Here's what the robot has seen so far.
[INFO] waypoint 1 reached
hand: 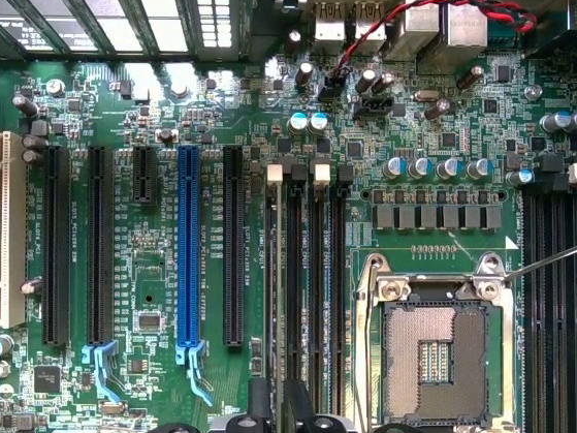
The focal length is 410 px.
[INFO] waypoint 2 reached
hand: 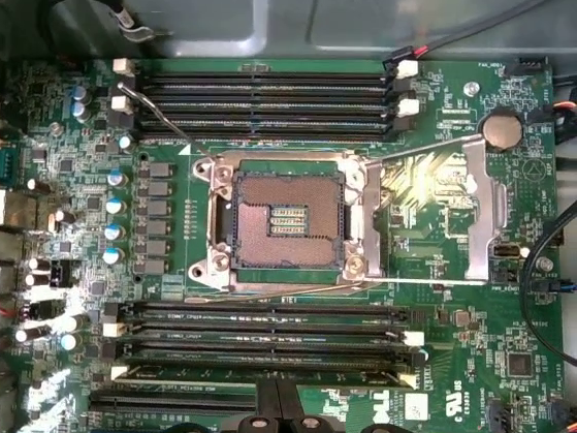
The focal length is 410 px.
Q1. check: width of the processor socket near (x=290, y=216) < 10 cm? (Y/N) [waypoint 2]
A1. Y

